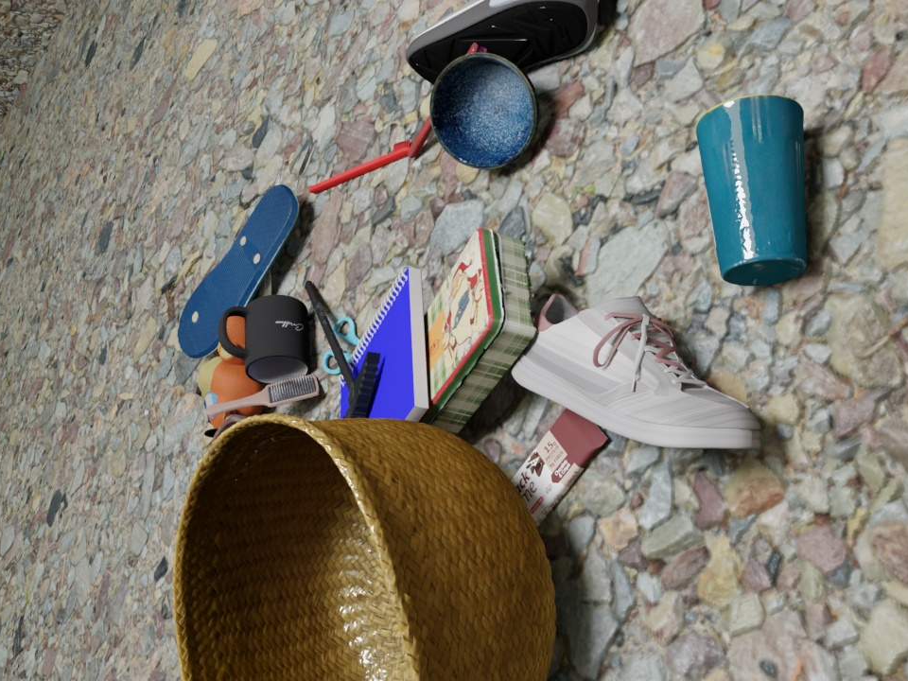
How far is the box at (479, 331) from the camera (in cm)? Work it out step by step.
Edge pixels: (523, 247), (423, 420)
Actual size parallel to the image plane ≈ 18.2 cm
Apparent size = sqrt((523 - 423)^2 + (420 - 247)^2) = 200 px
Focal length ≈ 870 px
Distance = focal length * actual size / apparent size = 870 * 18.2 / 200 = 79.2 cm
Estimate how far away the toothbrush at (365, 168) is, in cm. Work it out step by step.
Edge pixels: (310, 192), (410, 142)
Actual size parallel to the image plane ≈ 14.5 cm
Apparent size = sqrt((410 - 310)^2 + (192 - 142)^2) = 112 px
Distance = focal length * actual size / apparent size = 870 * 14.5 / 112 = 112.6 cm
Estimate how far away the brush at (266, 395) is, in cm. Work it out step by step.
Edge pixels: (205, 411), (320, 383)
Actual size parallel to the image plane ≈ 14.1 cm
Apparent size = sqrt((320 - 205)^2 + (411 - 383)^2) = 118 px
Distance = focal length * actual size / apparent size = 870 * 14.1 / 118 = 104.0 cm
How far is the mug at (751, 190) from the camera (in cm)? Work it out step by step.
Edge pixels: (748, 95), (759, 285)
Actual size parallel to the image plane ≈ 13.9 cm
Apparent size = sqrt((759 - 748)^2 + (285 - 95)^2) = 190 px
Distance = focal length * actual size / apparent size = 870 * 13.9 / 190 = 63.6 cm
